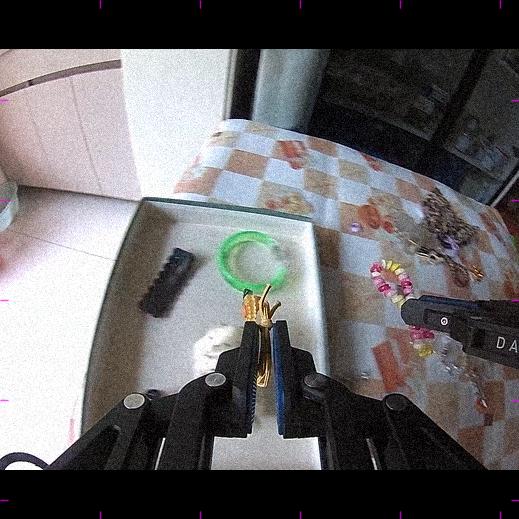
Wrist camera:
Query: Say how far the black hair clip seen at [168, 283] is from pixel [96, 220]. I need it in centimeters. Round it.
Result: 95
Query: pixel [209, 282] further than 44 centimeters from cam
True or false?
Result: false
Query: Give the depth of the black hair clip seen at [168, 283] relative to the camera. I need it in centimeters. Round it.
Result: 25
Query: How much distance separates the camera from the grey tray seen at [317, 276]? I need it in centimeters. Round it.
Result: 26
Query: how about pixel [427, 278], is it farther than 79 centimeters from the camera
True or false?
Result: false
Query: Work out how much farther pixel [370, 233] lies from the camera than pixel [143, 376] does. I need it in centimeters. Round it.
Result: 15
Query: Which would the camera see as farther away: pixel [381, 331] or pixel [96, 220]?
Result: pixel [96, 220]
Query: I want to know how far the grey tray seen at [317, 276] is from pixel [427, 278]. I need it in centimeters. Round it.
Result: 20
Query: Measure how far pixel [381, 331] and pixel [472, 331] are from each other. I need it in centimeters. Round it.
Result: 19
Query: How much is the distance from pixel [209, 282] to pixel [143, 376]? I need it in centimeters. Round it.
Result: 12
